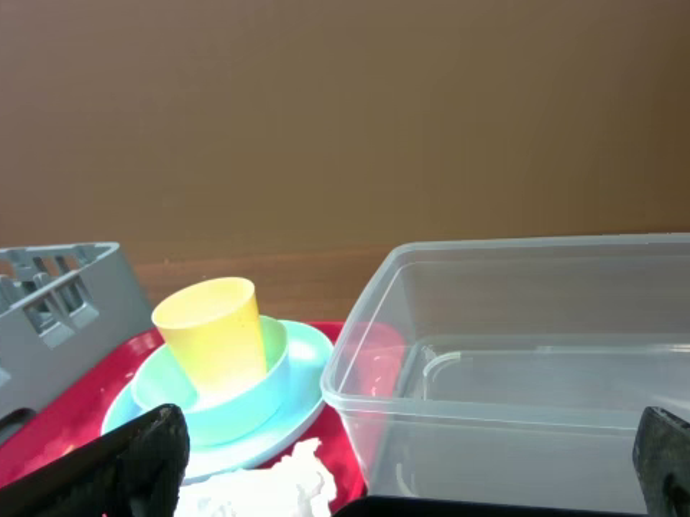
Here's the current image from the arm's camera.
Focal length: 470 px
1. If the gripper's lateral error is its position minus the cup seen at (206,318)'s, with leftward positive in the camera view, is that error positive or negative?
Negative
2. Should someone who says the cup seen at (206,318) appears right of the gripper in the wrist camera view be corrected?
Yes
